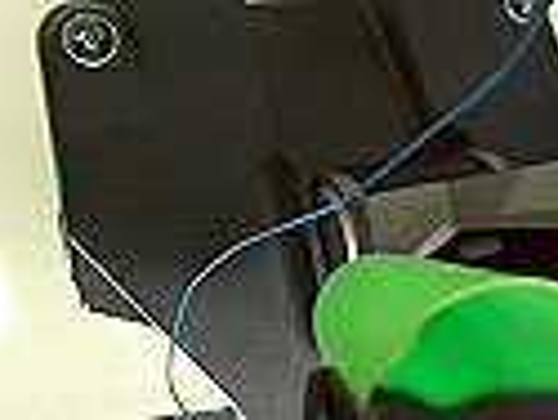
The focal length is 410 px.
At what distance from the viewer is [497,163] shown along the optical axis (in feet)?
1.342

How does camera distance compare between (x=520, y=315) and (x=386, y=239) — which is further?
(x=386, y=239)

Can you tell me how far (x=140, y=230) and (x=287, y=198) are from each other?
14.6 cm

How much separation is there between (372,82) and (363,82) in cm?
1.2

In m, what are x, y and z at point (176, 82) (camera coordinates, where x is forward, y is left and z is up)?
(0.415, 0.106, 0.132)

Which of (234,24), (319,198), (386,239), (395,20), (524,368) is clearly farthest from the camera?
(395,20)

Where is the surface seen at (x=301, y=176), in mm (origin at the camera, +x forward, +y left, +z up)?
(374, -20, 31)

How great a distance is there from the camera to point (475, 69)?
1.700ft

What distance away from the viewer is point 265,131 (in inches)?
16.45

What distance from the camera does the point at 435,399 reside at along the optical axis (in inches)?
7.48

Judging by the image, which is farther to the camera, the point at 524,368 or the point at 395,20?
the point at 395,20

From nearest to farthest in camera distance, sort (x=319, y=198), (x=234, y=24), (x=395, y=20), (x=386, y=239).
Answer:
(x=386, y=239) → (x=319, y=198) → (x=234, y=24) → (x=395, y=20)

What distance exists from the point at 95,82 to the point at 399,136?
0.346m

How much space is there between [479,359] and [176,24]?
16.15 inches

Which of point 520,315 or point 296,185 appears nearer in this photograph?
point 520,315

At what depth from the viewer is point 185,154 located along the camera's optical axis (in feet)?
1.317

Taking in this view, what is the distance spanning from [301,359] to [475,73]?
0.408m

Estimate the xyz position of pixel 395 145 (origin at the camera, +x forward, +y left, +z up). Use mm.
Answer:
(493, -139, 78)

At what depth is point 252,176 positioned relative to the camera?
40.6 centimetres

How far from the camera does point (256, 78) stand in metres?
0.430

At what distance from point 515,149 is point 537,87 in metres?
0.100

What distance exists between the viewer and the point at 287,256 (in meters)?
0.388

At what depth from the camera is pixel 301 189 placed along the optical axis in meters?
0.372
